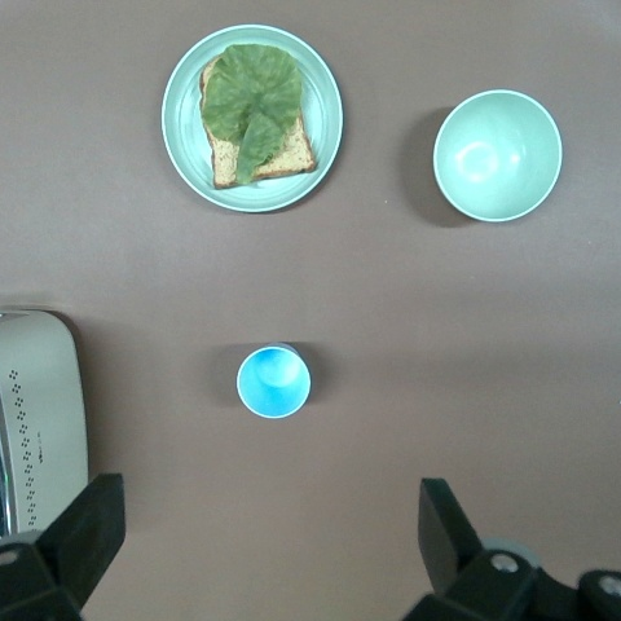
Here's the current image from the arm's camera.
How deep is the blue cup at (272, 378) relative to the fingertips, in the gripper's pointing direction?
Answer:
Roughly 431 mm ahead of the tips.
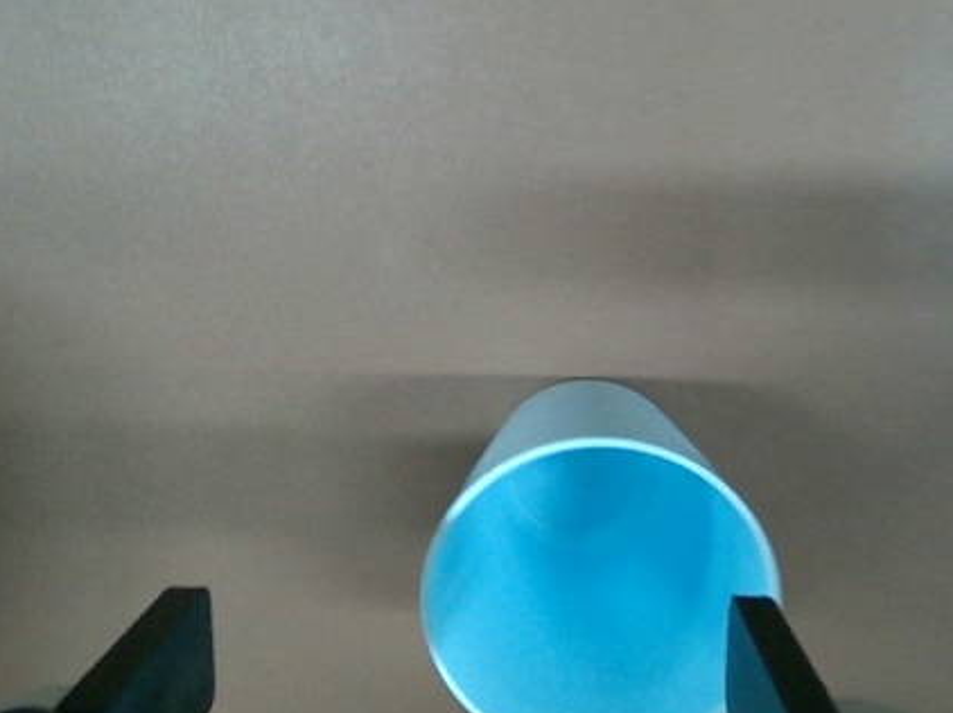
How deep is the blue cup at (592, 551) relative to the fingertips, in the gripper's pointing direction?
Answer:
Roughly 98 mm ahead of the tips.
